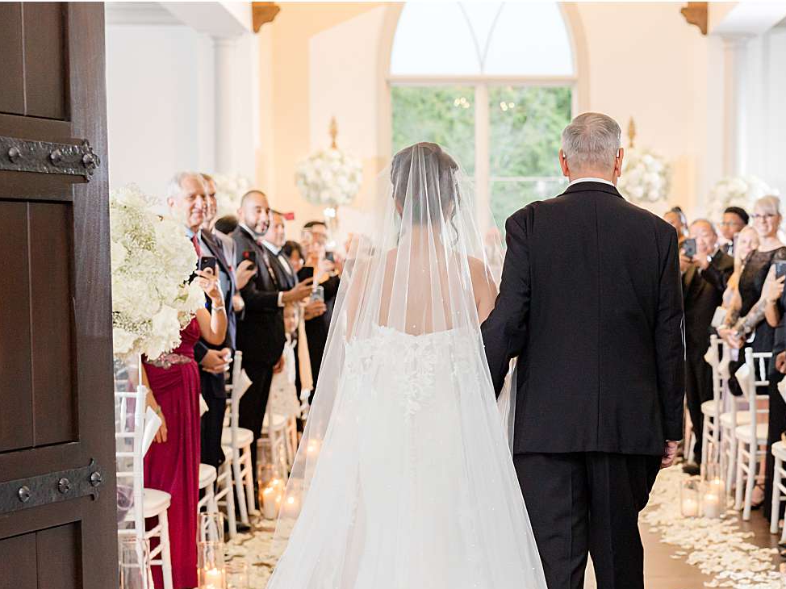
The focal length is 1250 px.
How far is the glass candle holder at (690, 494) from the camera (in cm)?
767.2
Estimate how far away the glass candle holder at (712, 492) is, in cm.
766.4
